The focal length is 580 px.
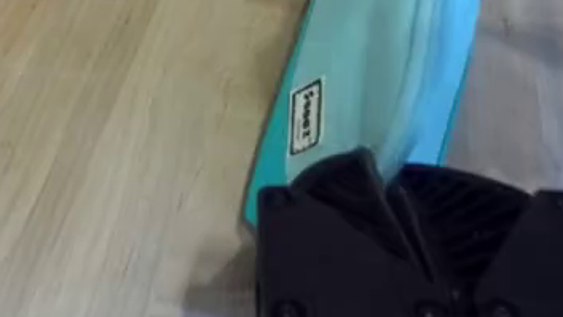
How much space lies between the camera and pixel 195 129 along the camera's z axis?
0.28 metres

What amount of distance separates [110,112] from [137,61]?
0.03m

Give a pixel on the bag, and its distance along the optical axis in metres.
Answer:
[399, 0], 0.224 metres

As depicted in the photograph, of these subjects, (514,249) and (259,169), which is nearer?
(514,249)

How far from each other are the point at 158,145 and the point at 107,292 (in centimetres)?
7.0

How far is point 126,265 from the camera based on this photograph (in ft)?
0.78

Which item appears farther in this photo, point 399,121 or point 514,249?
point 399,121

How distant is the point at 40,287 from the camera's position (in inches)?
8.87

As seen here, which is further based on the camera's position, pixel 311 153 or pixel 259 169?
pixel 259 169

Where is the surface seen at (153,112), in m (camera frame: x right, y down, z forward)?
(-0.062, -0.022, 0.276)

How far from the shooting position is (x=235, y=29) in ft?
1.03

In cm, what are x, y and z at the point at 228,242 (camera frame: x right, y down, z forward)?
(-2.3, 3.6, 25.4)

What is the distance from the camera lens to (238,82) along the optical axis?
0.30 meters

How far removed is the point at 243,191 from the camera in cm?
26.7

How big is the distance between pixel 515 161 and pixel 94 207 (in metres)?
0.22

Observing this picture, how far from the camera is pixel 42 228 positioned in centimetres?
23.6

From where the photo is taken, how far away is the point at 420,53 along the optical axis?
21.1 cm

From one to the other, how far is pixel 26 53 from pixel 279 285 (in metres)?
0.21
